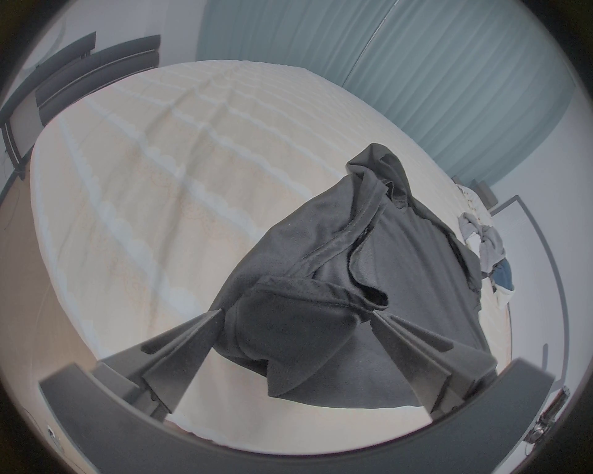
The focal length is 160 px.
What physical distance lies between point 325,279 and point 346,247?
3.7cm

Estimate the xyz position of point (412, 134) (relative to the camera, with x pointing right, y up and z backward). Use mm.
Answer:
(980, 864, -1012)

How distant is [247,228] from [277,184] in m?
0.062

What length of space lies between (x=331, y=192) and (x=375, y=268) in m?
0.090

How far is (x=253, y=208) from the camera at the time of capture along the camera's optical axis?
138 millimetres

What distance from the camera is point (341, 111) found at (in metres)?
0.403

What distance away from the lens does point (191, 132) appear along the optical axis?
0.154 metres

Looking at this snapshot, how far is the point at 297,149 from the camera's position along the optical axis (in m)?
0.208

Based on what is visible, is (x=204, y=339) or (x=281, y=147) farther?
(x=281, y=147)

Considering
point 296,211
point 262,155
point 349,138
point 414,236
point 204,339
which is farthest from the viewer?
point 349,138

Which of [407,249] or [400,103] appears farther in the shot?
[400,103]

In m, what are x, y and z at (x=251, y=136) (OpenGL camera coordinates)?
(-0.058, 0.133, -0.186)

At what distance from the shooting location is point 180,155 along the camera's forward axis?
5.31 inches

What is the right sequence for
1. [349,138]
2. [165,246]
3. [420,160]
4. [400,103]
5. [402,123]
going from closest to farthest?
[165,246]
[349,138]
[420,160]
[400,103]
[402,123]

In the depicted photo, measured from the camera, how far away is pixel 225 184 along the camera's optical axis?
139 millimetres

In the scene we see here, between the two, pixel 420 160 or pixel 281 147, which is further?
pixel 420 160

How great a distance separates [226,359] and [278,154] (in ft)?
0.692

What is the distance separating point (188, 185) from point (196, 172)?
0.060 feet

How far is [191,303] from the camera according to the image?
3.48 inches

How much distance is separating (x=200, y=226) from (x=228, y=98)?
0.266 m

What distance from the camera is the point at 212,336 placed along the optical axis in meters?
0.075

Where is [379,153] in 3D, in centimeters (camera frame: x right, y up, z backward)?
(11.7, 11.6, -19.1)

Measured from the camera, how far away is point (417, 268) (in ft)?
0.585
